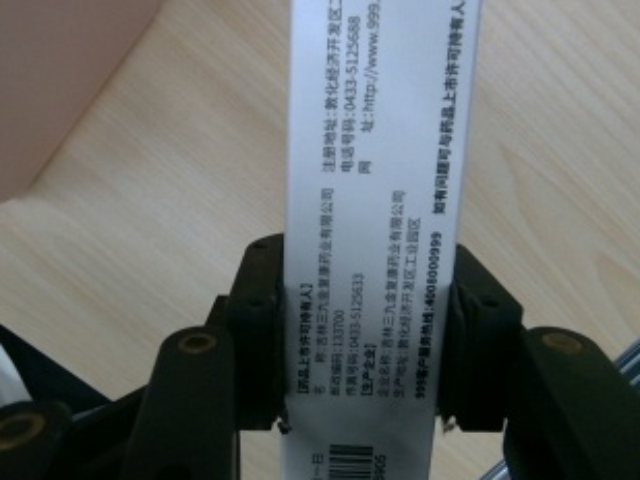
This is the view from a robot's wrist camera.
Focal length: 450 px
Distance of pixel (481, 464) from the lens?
28.7 cm

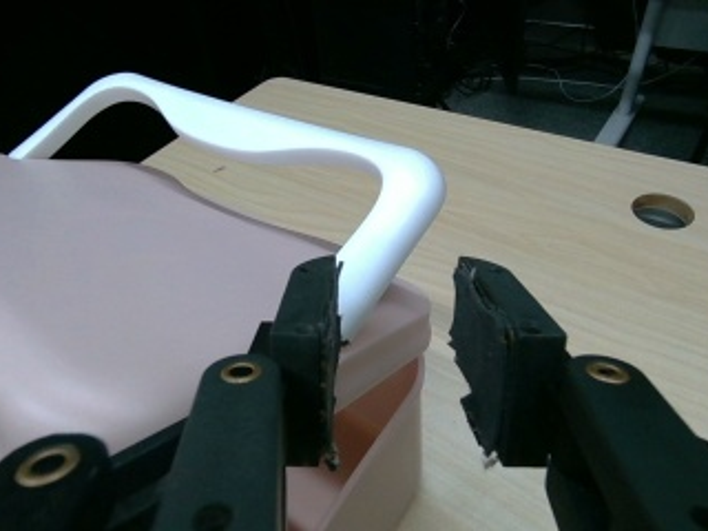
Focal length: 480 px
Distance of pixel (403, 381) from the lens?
23.0 cm

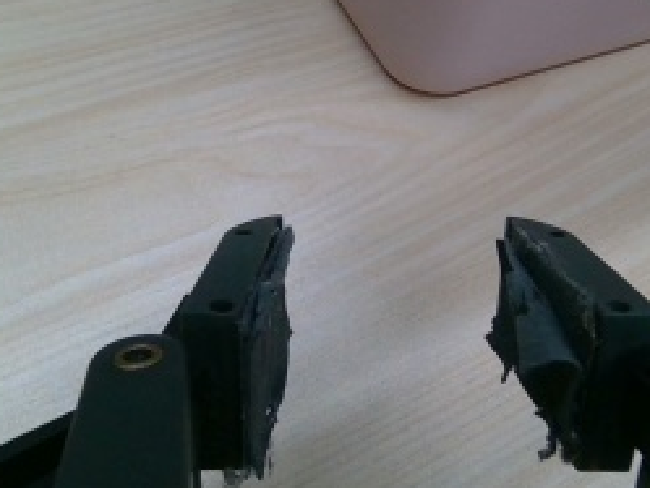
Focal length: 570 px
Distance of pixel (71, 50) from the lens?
19.6 cm

